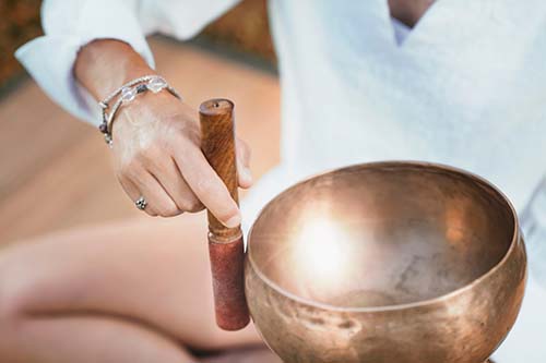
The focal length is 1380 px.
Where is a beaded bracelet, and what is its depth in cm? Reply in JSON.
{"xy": [128, 98], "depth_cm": 109.1}
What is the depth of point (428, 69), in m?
1.215
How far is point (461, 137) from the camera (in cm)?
122.2
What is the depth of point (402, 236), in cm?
110.7
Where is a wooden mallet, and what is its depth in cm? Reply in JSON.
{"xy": [216, 230], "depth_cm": 97.6}
